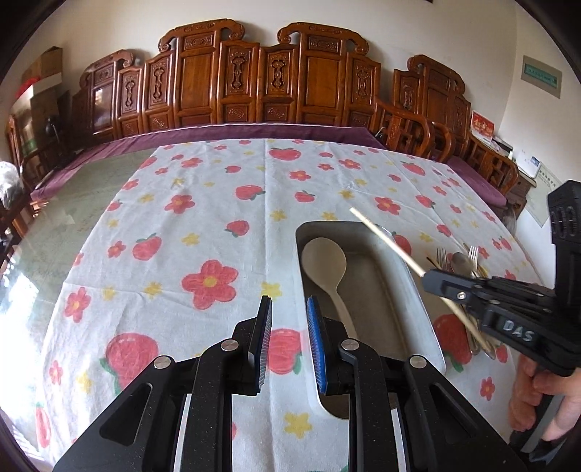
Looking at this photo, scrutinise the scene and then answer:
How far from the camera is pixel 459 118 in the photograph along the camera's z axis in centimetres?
104.6

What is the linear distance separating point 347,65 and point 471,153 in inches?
41.93

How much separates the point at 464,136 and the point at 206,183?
5.742 ft

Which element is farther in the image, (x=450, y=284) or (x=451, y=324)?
(x=451, y=324)

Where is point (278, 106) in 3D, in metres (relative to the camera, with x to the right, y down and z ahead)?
(-0.063, -0.767, 1.046)

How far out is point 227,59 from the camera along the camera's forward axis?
0.860 meters

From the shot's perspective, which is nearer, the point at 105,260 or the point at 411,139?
the point at 105,260

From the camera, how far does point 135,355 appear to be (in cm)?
17.6

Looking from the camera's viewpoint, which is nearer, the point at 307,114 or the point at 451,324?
the point at 451,324

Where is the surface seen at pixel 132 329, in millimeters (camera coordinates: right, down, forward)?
(-179, 93, 196)

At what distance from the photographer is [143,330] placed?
0.649 ft

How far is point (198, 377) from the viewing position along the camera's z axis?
0.199 ft

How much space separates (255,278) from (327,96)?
118.7cm

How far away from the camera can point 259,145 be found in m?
0.550

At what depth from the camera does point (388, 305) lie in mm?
247

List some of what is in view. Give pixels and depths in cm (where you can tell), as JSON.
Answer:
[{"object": "pale spoon", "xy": [324, 261], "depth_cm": 25.9}, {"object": "tabletop", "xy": [203, 225], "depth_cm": 31.9}, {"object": "wooden chopstick", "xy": [384, 238]}, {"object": "grey tray", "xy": [423, 309], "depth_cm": 18.5}]

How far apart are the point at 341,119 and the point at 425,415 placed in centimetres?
134.0

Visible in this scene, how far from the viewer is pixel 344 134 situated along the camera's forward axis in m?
1.009
